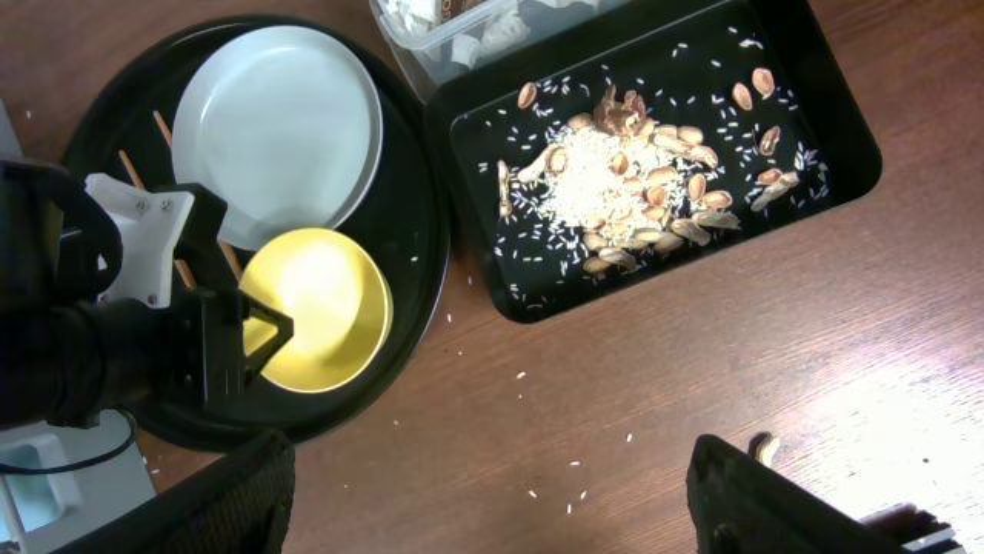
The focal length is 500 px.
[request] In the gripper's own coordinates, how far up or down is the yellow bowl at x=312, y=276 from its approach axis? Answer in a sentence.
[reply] For the arm to point straight at the yellow bowl at x=312, y=276, its up/down shift in the tool frame is 9.1 cm down.
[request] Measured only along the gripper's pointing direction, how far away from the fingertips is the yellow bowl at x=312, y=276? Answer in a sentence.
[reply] To be level with the yellow bowl, the gripper must still advance 28.2 cm.
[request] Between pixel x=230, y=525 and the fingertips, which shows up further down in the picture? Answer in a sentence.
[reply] Pixel x=230, y=525 is further down in the picture.
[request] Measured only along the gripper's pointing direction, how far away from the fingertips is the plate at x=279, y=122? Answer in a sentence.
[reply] To be level with the plate at x=279, y=122, the gripper must still advance 36.7 cm.
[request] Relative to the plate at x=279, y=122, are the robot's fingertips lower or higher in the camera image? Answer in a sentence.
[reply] The robot's fingertips are lower in the camera image.
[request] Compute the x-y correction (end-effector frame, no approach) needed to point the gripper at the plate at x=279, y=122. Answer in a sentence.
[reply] Depth aside, aligning with the plate at x=279, y=122 needs a move of 18.1 cm left and 1.4 cm up.
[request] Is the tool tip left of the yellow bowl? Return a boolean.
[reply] False
